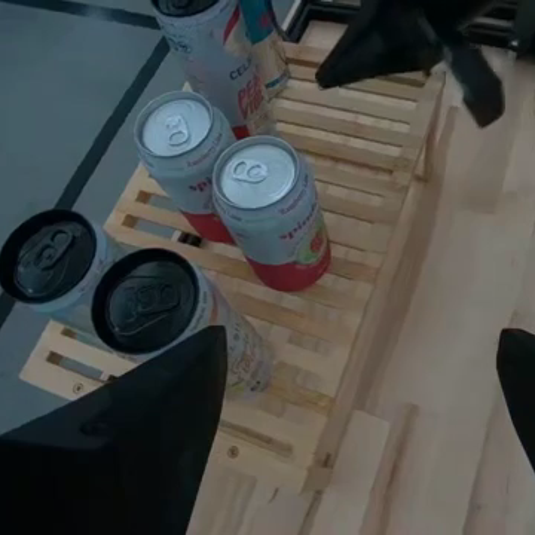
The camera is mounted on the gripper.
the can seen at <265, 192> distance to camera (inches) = 11.3
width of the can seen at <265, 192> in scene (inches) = 2.3
